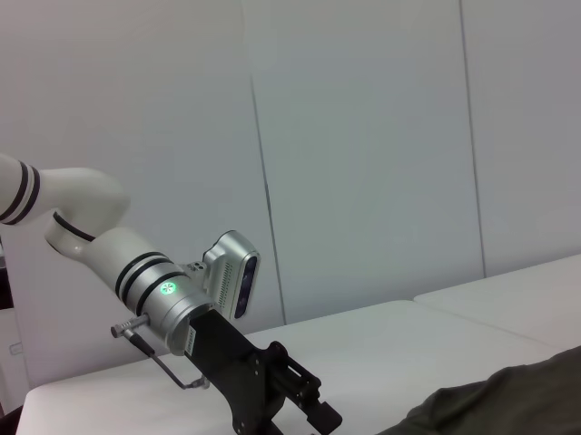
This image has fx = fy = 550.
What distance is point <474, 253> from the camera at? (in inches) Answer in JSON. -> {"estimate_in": 41.5}
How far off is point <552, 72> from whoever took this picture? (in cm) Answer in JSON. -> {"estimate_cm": 106.7}
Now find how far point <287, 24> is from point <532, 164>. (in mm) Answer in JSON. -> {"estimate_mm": 544}
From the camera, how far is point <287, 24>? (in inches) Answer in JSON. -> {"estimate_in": 35.8}
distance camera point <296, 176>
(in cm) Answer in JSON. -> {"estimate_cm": 94.2}
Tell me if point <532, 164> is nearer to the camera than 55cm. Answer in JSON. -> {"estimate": false}
